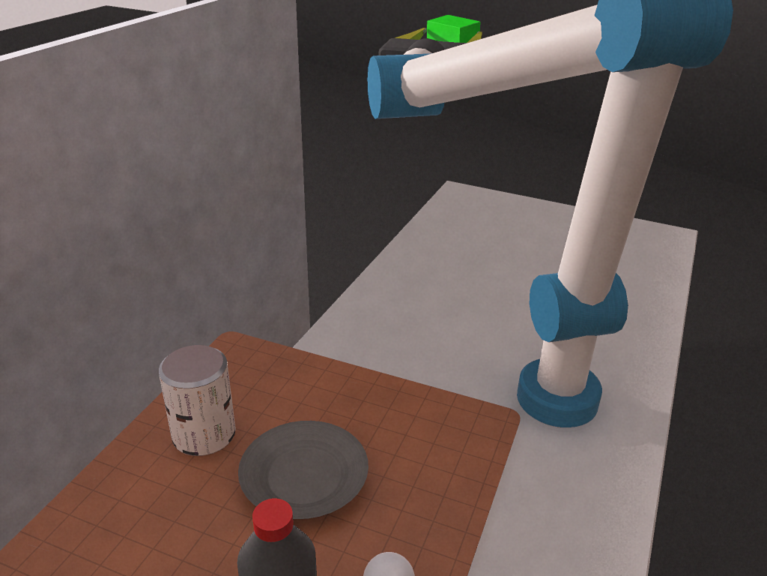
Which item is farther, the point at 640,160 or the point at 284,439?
the point at 284,439

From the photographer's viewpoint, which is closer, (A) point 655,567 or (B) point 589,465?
(B) point 589,465

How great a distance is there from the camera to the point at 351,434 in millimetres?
810

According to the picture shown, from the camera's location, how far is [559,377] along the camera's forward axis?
0.841m

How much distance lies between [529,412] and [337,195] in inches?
84.34

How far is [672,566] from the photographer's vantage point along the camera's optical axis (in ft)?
4.727

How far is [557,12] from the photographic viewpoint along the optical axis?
3.338m

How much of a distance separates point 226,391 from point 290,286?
3.095ft

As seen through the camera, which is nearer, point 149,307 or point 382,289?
point 382,289

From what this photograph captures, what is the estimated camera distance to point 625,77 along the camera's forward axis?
0.624 meters

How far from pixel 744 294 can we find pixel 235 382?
199.8 centimetres

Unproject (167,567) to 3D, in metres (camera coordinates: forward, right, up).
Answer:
(0.679, -0.211, -0.273)

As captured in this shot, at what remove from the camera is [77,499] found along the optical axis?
2.447 ft

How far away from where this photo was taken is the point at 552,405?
842 millimetres

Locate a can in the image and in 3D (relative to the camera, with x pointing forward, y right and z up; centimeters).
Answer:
(198, 400), at (75.2, -20.1, -12.1)

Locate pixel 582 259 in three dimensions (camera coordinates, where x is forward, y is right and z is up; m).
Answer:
(0.745, 0.213, 0.030)

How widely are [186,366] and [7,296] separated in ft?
1.178

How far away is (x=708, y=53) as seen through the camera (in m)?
0.599
